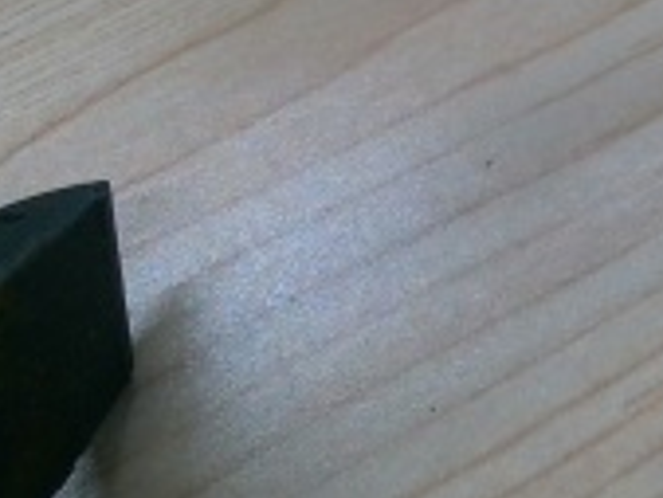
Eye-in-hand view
Judging by eye, the surface at (76,5) is 5.8 in from the camera.
The surface at (386,60) lies at roughly 5.5 in from the camera.
Taking depth into account, the surface at (37,496) and the surface at (143,241) are 2.1 in apart.
The surface at (143,241) appears at a camera distance of 5.2 in.
